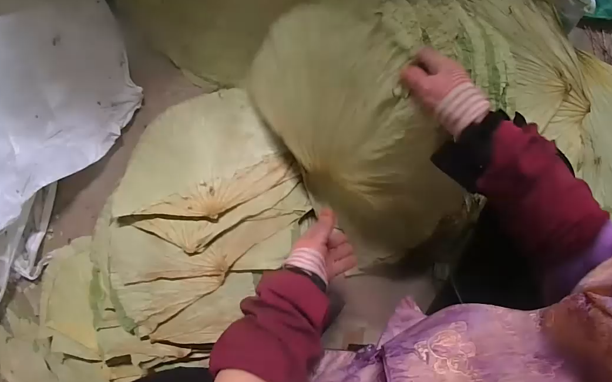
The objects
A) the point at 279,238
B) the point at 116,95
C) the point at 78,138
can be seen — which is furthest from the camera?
the point at 116,95

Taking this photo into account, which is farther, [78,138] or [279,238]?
[78,138]

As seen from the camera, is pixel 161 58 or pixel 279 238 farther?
pixel 161 58

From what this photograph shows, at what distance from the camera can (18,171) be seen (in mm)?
742

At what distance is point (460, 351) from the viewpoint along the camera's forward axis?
0.737ft

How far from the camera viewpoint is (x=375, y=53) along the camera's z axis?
443mm

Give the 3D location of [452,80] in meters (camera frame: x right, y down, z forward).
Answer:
(0.164, -0.120, 0.365)

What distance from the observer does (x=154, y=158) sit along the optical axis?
0.736 m

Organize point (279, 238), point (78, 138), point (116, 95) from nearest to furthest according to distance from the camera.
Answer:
point (279, 238), point (78, 138), point (116, 95)

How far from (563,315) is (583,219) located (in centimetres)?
13.2

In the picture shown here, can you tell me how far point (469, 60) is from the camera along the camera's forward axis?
47.6cm

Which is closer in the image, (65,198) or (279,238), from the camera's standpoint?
(279,238)

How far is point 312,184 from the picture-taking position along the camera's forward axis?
2.276 ft

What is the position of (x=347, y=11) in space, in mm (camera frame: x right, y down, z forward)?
(62, -247, 457)

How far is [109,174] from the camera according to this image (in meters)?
0.793

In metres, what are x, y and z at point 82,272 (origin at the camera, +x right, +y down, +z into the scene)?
(-0.543, 0.209, 0.755)

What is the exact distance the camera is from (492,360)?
0.217m

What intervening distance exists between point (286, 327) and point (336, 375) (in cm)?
13.1

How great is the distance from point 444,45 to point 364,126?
181 mm

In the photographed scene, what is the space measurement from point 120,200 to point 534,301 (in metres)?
0.766

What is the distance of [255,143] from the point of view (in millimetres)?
726

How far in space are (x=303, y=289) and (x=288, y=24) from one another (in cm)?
41.7

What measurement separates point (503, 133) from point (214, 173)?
0.543 m
